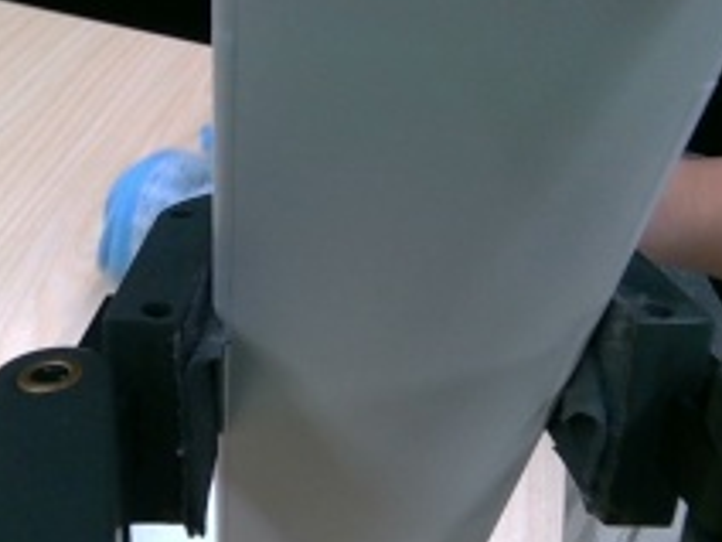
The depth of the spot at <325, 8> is 60 mm.
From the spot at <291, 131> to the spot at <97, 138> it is 425 mm.
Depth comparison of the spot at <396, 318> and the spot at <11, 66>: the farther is the spot at <11, 66>.
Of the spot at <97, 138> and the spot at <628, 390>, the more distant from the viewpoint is the spot at <97, 138>.
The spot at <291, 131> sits 67 mm from the camera.
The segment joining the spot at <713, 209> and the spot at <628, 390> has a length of 274 mm.
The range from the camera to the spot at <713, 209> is 325 mm.
